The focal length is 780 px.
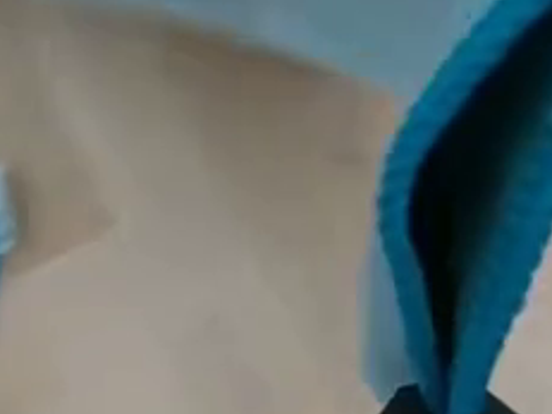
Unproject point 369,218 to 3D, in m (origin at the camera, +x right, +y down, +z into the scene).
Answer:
(0.039, 0.005, 0.318)

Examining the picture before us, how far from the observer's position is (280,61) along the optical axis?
0.34 metres

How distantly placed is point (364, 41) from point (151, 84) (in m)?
0.09

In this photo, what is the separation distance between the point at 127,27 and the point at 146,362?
14.2 centimetres

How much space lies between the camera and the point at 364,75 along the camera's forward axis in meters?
0.33

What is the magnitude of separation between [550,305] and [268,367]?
118mm

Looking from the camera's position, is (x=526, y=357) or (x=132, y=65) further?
(x=132, y=65)

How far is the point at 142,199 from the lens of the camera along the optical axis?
32.8 cm

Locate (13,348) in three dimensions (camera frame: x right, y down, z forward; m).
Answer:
(-0.105, 0.058, 0.320)

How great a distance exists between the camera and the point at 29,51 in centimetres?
34.5

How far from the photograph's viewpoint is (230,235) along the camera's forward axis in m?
0.32

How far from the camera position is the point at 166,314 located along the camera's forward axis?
317mm

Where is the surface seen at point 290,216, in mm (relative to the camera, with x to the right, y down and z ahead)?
(7, 4, 321)

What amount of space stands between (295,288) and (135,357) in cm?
7.0

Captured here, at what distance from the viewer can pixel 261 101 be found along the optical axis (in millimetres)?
332

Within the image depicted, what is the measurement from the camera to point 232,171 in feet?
1.07

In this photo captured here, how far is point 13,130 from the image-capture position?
338 mm

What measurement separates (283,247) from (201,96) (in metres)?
0.07

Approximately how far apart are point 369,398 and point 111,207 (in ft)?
0.43
